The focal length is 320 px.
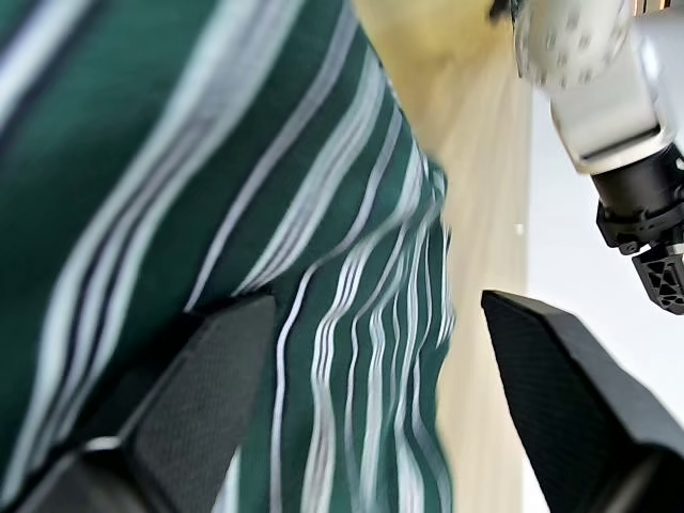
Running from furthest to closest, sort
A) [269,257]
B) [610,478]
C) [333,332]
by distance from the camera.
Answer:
[333,332] > [269,257] > [610,478]

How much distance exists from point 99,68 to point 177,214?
32 mm

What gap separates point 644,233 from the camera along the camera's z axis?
228mm

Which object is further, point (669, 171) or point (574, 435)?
point (669, 171)

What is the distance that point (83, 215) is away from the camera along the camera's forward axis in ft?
0.220

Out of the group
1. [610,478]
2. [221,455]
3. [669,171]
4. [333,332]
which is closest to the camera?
[610,478]

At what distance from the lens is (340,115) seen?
118 millimetres

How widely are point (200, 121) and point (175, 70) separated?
0.012m

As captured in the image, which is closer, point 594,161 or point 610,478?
point 610,478

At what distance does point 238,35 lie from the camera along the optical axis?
8.9cm

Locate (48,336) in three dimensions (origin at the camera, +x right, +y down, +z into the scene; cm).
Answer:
(-6.0, 1.2, 6.5)

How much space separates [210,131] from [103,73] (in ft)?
0.081

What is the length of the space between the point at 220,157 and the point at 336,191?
0.137ft

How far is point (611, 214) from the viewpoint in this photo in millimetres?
242

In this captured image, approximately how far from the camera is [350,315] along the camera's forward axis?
0.474 feet

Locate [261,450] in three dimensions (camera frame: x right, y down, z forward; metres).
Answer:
(-0.029, 0.059, 0.110)

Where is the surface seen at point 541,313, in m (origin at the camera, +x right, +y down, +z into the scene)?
(0.043, 0.009, 0.072)

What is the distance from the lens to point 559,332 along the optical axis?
0.216ft

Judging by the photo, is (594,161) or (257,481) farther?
(594,161)

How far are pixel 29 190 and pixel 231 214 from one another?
0.141 feet

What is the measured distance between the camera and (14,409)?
0.060 metres

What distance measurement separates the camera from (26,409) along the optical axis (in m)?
0.062

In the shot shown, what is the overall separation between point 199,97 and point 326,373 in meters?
0.106
